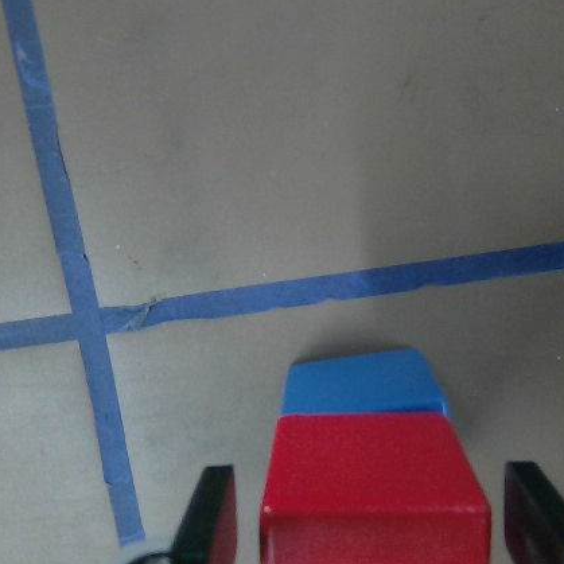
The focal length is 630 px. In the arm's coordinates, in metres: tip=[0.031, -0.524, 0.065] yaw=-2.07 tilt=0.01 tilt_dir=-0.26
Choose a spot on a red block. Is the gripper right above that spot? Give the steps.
Red block: pixel (374, 502)
Where the gripper would land: (367, 491)
Error right in the picture ≈ 0.000 m
Error up in the picture ≈ 0.010 m
Picture right, in the arm's axes = (cos(yaw), sin(yaw)) = (cos(-2.07), sin(-2.07)) = (-0.479, -0.878)
Picture up, in the arm's axes = (-sin(yaw), cos(yaw)) = (0.878, -0.479)
Move = error right × picture right + error up × picture up = 0.000 × (-0.479, -0.878) + 0.010 × (0.878, -0.479) = (0.009, -0.005) m
Target = tip + move = (0.031, -0.524) + (0.009, -0.005) = (0.040, -0.529) m
Length of the move = √(0.009² + (-0.005)²) = 0.010 m
Lined up (within 0.02 m)? 0.010 < 0.02, so yes
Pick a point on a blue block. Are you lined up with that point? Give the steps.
Blue block: pixel (386, 381)
Where the gripper would land: (367, 491)
Error right in the picture ≈ 0.009 m
Error up in the picture ≈ 0.019 m
Picture right, in the arm's axes = (cos(yaw), sin(yaw)) = (cos(-2.07), sin(-2.07)) = (-0.479, -0.878)
Picture up, in the arm's axes = (-sin(yaw), cos(yaw)) = (0.878, -0.479)
Move = error right × picture right + error up × picture up = 0.009 × (-0.479, -0.878) + 0.019 × (0.878, -0.479) = (0.012, -0.017) m
Target = tip + move = (0.031, -0.524) + (0.012, -0.017) = (0.043, -0.541) m
Length of the move = √(0.012² + (-0.017)²) = 0.021 m
Lined up (within 0.02 m)? 0.021 ≥ 0.02, so no
